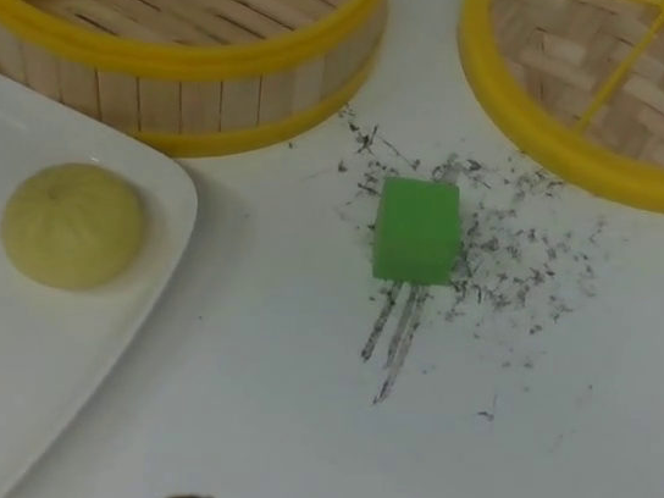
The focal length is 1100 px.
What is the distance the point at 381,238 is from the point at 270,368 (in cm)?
7.6

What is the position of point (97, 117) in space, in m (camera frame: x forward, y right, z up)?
(0.529, -0.108, 0.061)

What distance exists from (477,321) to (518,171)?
9.7 cm

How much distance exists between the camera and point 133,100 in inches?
20.18

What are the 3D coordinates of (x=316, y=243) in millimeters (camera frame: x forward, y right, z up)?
(520, -7, 3)

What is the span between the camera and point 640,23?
582 mm

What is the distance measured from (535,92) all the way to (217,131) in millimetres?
164

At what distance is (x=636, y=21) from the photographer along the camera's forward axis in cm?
58.3

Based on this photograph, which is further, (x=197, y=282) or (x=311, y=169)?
(x=311, y=169)

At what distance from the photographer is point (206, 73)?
50.0 cm

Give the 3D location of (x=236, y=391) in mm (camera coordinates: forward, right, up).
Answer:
(470, -40, -60)

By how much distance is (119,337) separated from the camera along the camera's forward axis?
1.550 ft

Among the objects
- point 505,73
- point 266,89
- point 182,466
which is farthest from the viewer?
point 505,73

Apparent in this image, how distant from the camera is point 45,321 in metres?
0.476

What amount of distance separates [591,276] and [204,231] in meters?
0.184

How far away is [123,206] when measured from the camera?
47.3cm

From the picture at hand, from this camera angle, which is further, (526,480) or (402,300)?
(402,300)

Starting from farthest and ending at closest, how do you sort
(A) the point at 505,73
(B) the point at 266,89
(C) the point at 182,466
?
(A) the point at 505,73, (B) the point at 266,89, (C) the point at 182,466

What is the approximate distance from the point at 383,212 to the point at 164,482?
15.0 centimetres

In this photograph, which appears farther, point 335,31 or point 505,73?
point 505,73

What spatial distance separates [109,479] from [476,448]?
15.0 centimetres

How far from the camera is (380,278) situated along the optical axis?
0.511m

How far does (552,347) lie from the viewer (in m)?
0.498
